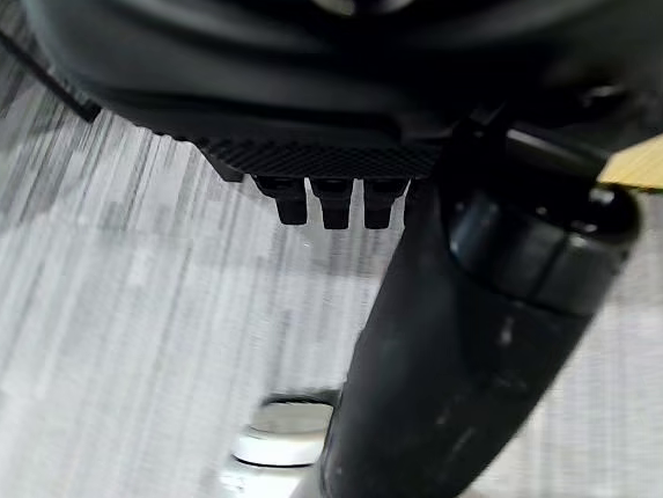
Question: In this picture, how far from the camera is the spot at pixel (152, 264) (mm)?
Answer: 721 mm

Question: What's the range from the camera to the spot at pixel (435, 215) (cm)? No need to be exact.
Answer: 5 cm

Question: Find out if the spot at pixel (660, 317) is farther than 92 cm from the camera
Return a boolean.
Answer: False

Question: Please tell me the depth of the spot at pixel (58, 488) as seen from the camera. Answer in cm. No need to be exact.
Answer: 60 cm

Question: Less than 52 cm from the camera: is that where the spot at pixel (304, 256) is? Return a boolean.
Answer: False

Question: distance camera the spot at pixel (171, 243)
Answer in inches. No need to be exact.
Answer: 29 in

